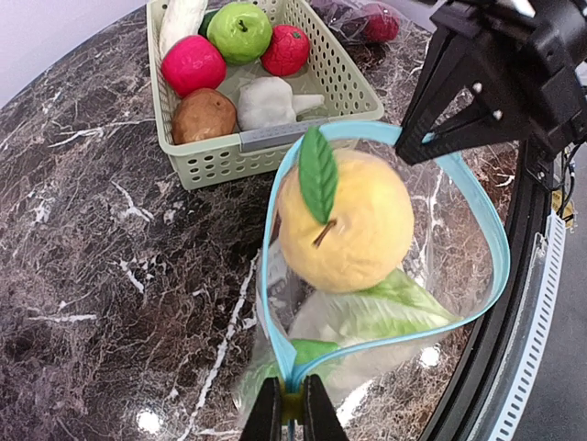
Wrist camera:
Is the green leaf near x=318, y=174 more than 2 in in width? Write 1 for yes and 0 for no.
0

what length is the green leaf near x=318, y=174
46 mm

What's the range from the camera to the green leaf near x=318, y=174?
136 mm

